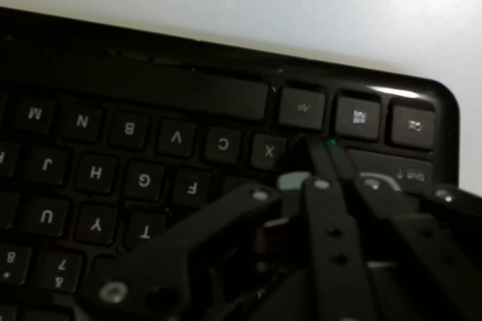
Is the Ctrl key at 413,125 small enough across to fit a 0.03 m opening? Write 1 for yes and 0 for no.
1

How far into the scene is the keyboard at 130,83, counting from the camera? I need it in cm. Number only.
17.9

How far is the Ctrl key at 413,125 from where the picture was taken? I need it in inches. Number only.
7.2

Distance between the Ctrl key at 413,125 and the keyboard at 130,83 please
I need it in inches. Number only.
4.6

